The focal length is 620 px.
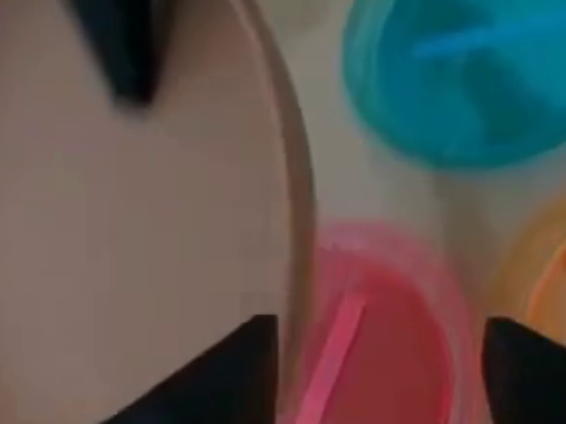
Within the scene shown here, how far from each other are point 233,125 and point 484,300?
0.580 ft

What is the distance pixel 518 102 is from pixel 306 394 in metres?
0.18

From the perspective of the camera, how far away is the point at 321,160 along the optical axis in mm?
348

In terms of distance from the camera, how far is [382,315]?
11.85 inches

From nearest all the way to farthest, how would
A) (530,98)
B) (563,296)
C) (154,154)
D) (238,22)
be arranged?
(238,22), (154,154), (563,296), (530,98)

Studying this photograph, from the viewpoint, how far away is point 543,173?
282mm

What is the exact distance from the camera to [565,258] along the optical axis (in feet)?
0.87

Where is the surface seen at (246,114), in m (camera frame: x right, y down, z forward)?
(-0.008, -0.022, 0.146)

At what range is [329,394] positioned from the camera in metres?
0.30

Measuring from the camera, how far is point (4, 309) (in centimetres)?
19.4

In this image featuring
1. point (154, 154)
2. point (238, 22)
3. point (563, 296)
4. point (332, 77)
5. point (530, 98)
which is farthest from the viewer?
point (332, 77)

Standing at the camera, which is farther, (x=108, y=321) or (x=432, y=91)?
(x=432, y=91)

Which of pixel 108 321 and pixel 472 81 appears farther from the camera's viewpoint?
pixel 472 81

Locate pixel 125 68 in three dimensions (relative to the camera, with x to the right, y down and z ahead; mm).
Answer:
(-38, -35, 156)

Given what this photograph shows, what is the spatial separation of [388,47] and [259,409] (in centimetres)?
29.3

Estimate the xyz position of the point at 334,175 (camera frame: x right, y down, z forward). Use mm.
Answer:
(29, -20, 340)

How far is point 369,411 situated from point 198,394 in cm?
23.3

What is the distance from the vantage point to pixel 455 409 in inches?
10.60

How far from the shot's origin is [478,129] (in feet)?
1.00

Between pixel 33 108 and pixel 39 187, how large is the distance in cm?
2.3

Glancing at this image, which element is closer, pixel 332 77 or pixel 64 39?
pixel 64 39

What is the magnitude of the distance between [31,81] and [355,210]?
181 millimetres

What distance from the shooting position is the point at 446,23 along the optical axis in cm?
33.2
